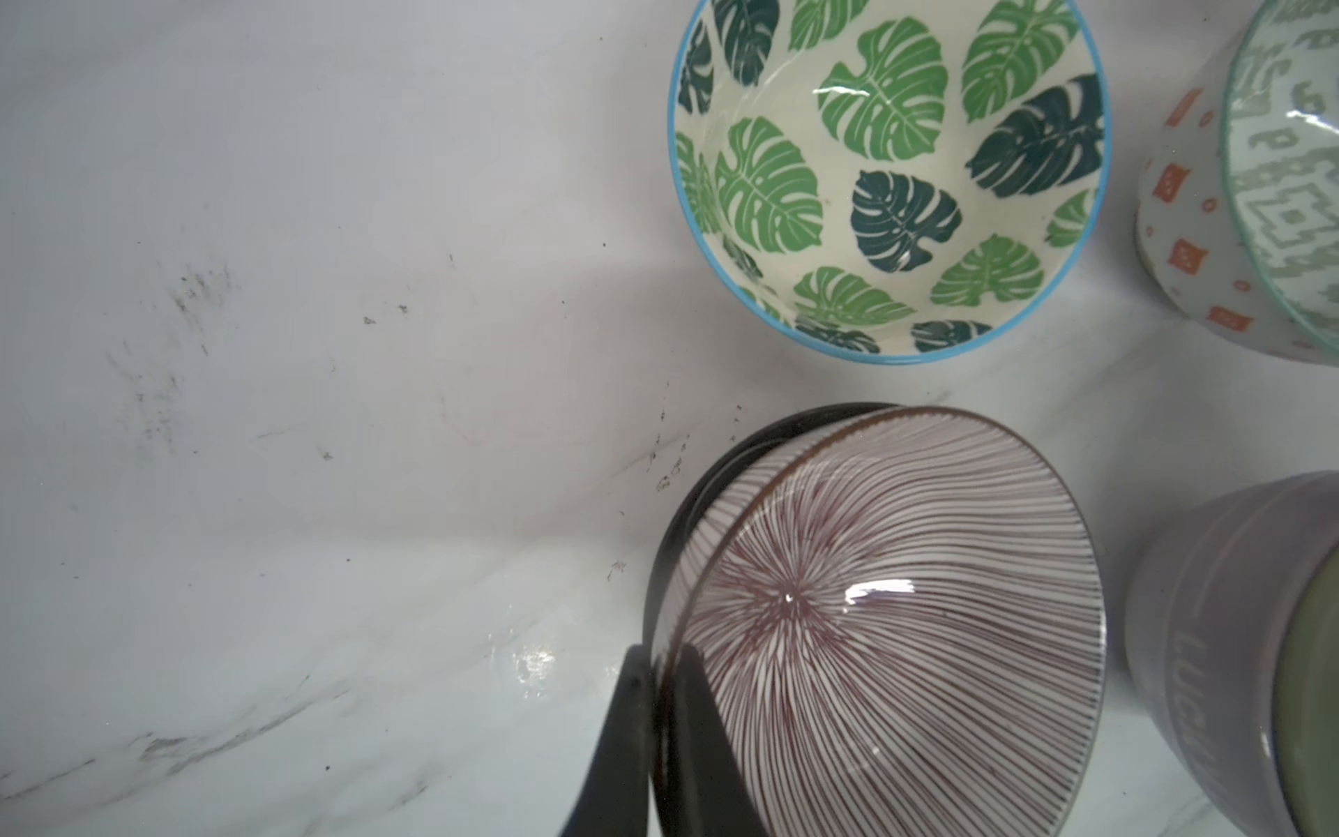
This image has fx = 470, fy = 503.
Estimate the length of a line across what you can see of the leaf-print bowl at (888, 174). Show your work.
Physical span ≈ 11.8 cm
Edge pixels: (675, 181), (1105, 181)
Apparent span = 1105 − 675 = 430 px
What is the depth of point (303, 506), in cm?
17.5
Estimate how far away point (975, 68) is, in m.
0.151
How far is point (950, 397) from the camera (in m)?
0.183
